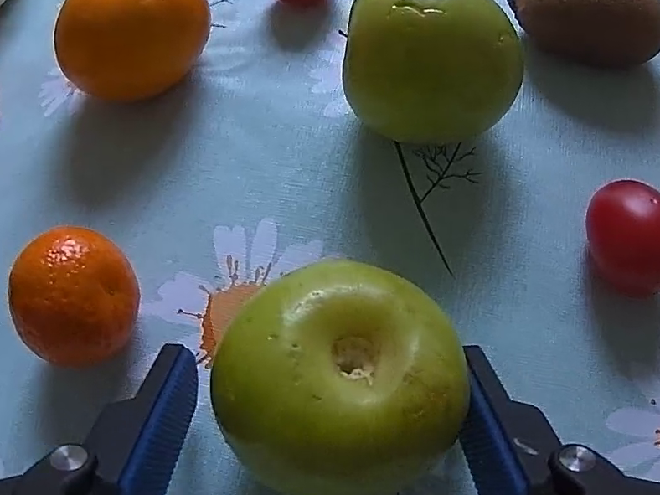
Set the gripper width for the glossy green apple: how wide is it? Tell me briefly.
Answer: Just about 4.9 cm.
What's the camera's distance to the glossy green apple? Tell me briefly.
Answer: Roughly 9.0 cm from the viewpoint.
